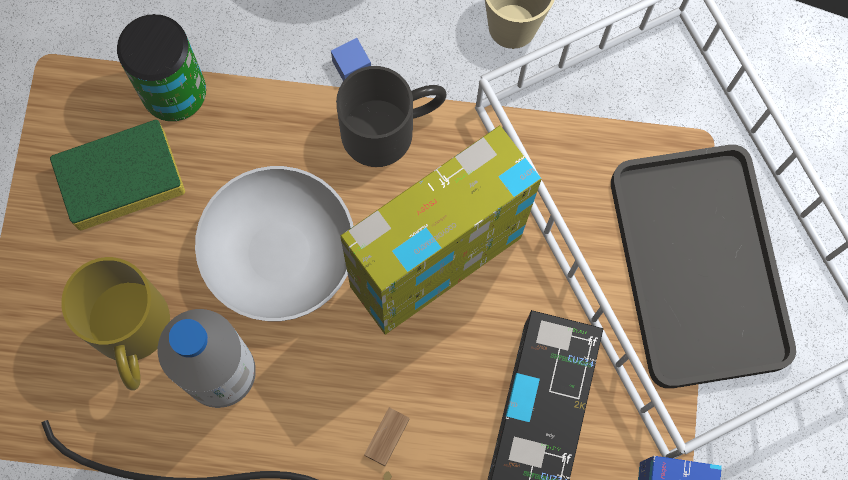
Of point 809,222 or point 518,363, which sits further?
point 809,222

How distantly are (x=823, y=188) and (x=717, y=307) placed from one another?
0.153 meters

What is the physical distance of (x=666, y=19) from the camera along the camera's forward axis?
1.352m

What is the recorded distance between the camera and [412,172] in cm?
131.7

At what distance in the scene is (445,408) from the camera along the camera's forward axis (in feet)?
4.134

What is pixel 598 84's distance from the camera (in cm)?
134.3

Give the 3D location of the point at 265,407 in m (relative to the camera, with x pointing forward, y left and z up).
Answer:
(1.258, 0.151, -0.160)

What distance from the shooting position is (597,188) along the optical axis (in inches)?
51.79

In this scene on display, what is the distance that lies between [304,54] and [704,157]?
1.370 feet

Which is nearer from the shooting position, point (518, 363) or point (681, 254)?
point (518, 363)

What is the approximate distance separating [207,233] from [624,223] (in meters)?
0.405

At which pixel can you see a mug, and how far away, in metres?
(380, 113), 1.327 metres

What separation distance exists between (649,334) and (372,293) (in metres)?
0.288

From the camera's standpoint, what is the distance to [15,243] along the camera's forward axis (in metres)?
1.293

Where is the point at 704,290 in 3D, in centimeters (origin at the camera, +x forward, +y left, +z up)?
(128.8, -27.4, -4.9)

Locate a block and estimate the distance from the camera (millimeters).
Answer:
(349, 58), 1314 millimeters

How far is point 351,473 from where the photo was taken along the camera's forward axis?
4.081ft

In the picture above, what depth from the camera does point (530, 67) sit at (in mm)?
1346
